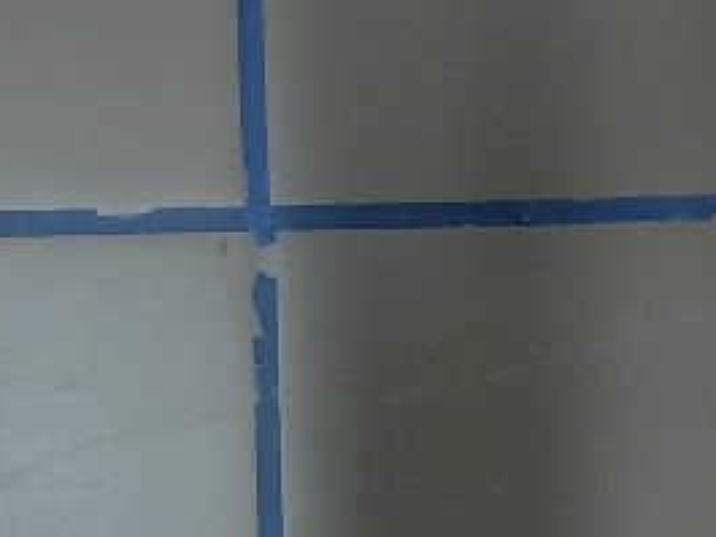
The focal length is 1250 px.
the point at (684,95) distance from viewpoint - 49.2 centimeters.
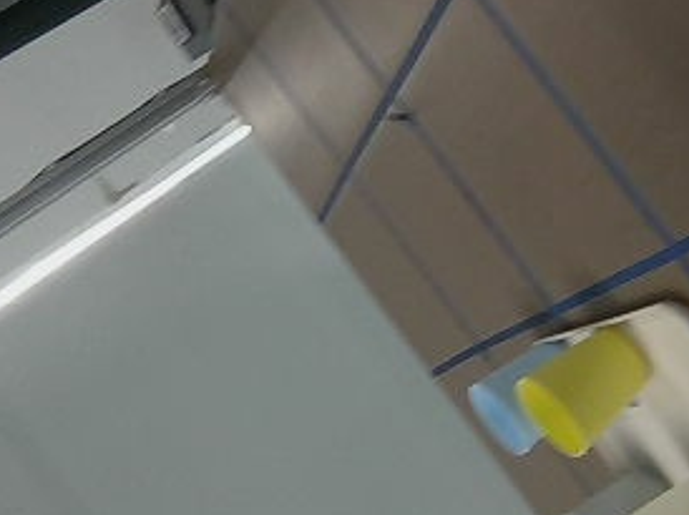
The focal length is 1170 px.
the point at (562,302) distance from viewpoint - 98.7 centimeters.
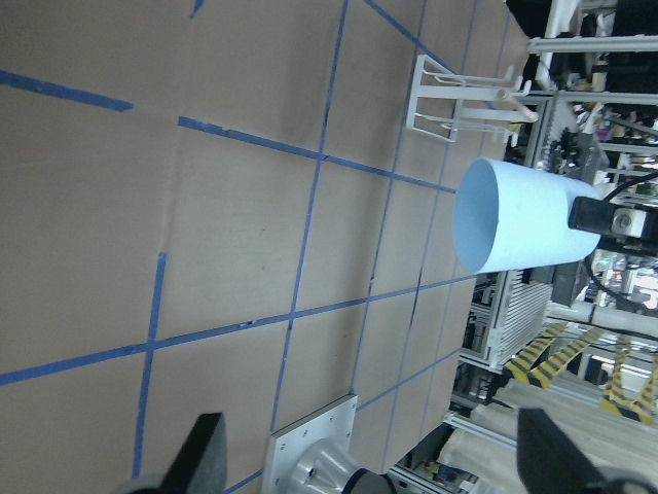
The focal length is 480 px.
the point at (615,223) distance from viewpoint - 37.3 centimeters.
